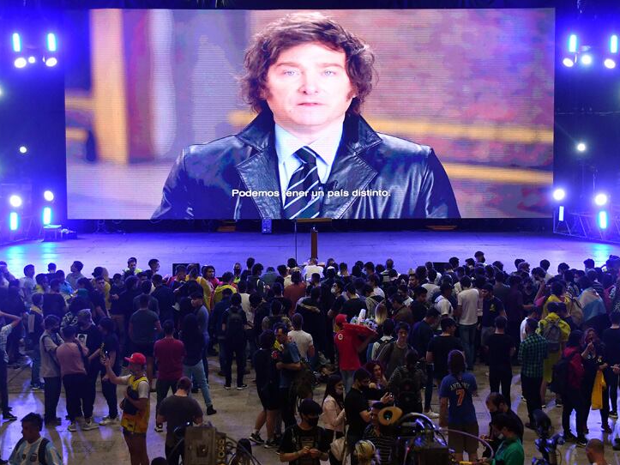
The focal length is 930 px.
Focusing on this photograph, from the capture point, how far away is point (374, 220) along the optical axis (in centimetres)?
2481

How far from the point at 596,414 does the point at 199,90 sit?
1370 centimetres

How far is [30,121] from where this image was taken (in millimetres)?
23791

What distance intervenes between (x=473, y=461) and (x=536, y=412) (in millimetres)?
753

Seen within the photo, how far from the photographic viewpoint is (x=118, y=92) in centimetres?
2177

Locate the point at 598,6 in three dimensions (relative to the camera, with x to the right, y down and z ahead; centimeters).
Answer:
(713, -559, 2278)

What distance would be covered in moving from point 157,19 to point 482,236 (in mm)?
9543

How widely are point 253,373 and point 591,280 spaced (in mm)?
4571

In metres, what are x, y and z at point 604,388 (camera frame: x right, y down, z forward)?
(3.03, 1.61, 9.61)

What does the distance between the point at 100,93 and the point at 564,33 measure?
11.1 metres

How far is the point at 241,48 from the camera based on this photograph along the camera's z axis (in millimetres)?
21441

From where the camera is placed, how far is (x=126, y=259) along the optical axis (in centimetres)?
1935

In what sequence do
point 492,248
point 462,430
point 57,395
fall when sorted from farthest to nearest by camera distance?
point 492,248 > point 57,395 > point 462,430

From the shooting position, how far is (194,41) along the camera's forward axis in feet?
70.8

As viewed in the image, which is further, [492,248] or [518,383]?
[492,248]

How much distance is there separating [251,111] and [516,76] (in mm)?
6222

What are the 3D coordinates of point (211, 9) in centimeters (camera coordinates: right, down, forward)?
(-228, -514, 2148)

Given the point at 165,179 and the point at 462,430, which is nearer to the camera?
the point at 462,430

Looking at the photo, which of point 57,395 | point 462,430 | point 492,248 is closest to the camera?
point 462,430

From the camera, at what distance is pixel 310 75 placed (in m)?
21.3

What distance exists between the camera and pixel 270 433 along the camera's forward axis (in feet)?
30.6

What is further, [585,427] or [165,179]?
[165,179]

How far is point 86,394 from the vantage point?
9824 mm
